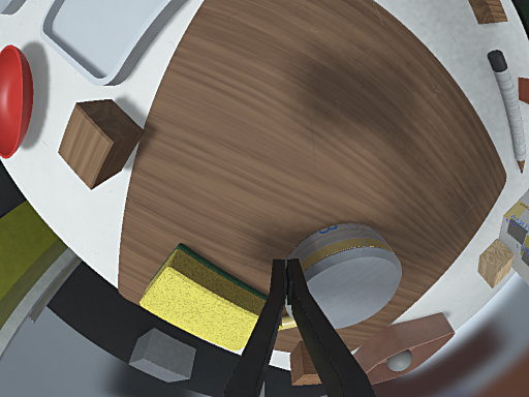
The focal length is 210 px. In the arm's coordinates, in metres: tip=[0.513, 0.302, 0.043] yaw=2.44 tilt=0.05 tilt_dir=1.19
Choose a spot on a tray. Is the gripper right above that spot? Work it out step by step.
Tray: at (400, 341)
Spot straight below the gripper: (281, 237)
Gap right in the image ≈ 0.152 m
Gap up in the image ≈ -0.149 m
Image right, in the arm's axes = (cos(yaw), sin(yaw)) = (cos(2.44), sin(2.44)) = (-0.764, 0.645)
Image up, in the arm's axes = (-sin(yaw), cos(yaw)) = (-0.645, -0.764)
Move = gap right · image right + gap up · image up = 0.152 · (-0.764, 0.645) + (-0.149) · (-0.645, -0.764) = (-0.020, 0.212) m
Target = tip + move = (0.513, 0.302) + (-0.020, 0.212) = (0.493, 0.514) m
Length of the move = √((-0.020)² + 0.212²) = 0.213 m
Lined up (within 0.02 m)? 0.213 ≥ 0.02, so no
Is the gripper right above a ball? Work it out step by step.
Ball: at (400, 361)
Spot straight below the gripper: (281, 237)
Gap right in the image ≈ 0.189 m
Gap up in the image ≈ -0.222 m
Image right, in the arm's axes = (cos(yaw), sin(yaw)) = (cos(2.44), sin(2.44)) = (-0.764, 0.645)
Image up, in the arm's axes = (-sin(yaw), cos(yaw)) = (-0.645, -0.764)
Move = gap right · image right + gap up · image up = 0.189 · (-0.764, 0.645) + (-0.222) · (-0.645, -0.764) = (-0.001, 0.292) m
Target = tip + move = (0.513, 0.302) + (-0.001, 0.292) = (0.512, 0.594) m
Length of the move = √((-0.001)² + 0.292²) = 0.292 m
Lined up (within 0.02 m)? 0.292 ≥ 0.02, so no
